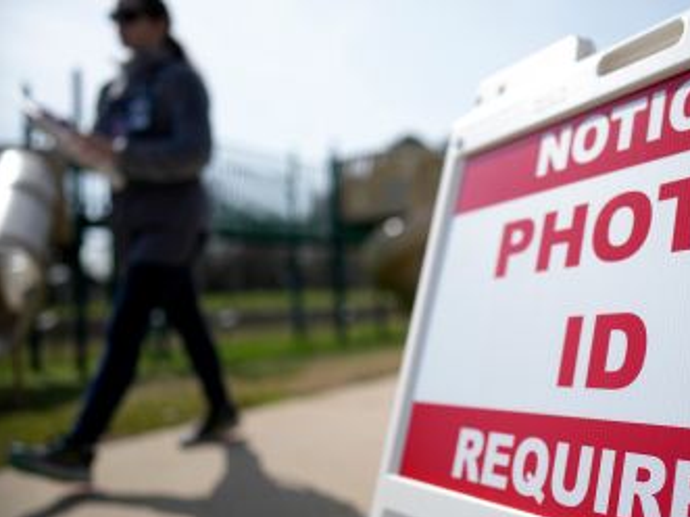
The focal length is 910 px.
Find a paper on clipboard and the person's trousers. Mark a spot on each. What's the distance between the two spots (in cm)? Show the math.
Paper on clipboard: at (69, 142), depth ~ 302.8 cm
Person's trousers: at (132, 336), depth ~ 317.2 cm
Offset across the image ~ 67.4 cm
Depth offset = 317.2 - 302.8 = 14.4 cm
Distance = sqrt(offset across the image**2 + depth offset**2) = sqrt(67.4**2 + 14.4**2) = 68.9 cm
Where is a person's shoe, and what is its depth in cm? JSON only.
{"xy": [53, 461], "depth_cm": 298.5}
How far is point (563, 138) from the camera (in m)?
2.070
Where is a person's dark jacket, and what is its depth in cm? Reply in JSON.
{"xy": [157, 159], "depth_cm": 318.4}
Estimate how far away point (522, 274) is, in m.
2.038
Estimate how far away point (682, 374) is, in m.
1.721
